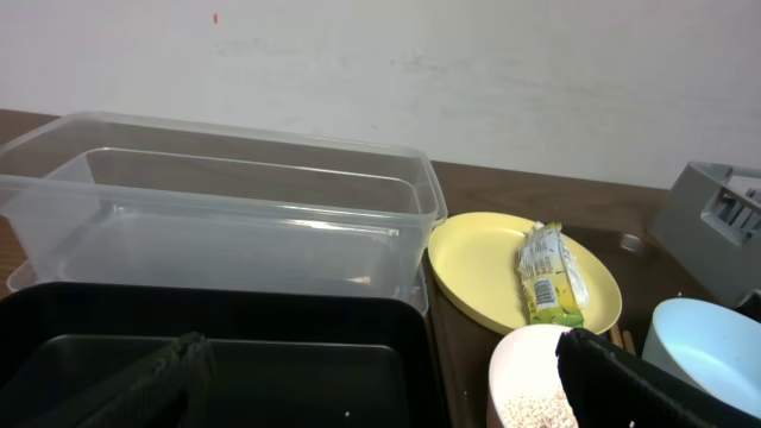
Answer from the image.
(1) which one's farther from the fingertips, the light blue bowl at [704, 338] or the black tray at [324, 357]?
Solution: light blue bowl
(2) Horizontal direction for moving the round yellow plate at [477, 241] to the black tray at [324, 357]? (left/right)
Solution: left
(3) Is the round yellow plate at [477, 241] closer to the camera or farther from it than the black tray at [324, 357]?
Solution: farther
